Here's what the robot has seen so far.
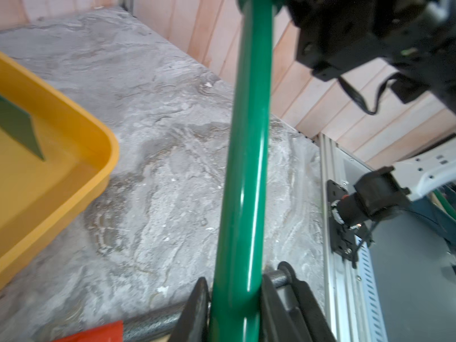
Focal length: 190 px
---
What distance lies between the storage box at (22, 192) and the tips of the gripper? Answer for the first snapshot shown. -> 27.9 cm
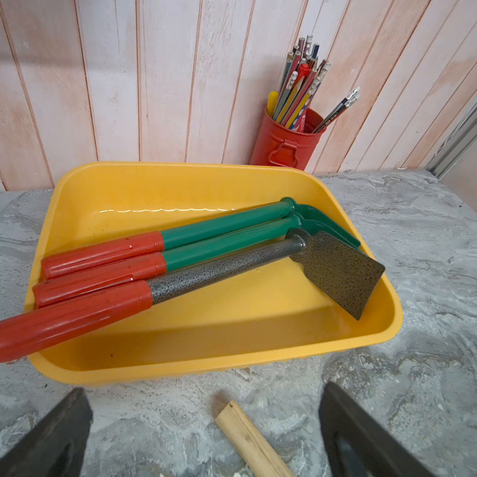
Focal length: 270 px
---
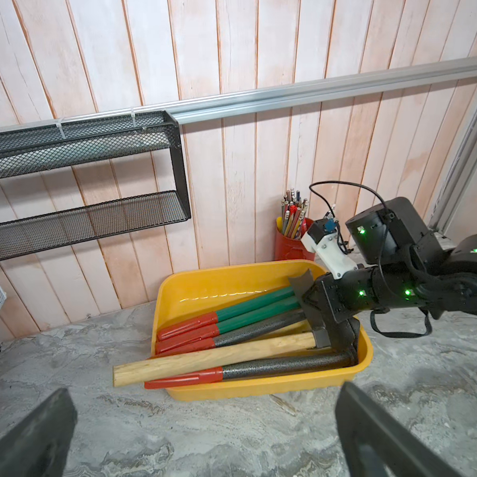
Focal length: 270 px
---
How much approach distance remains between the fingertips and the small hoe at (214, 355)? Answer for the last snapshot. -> 22.8 cm
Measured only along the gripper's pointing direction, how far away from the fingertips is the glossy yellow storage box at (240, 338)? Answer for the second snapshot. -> 15.7 cm
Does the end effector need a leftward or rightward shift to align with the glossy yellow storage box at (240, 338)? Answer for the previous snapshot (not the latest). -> right
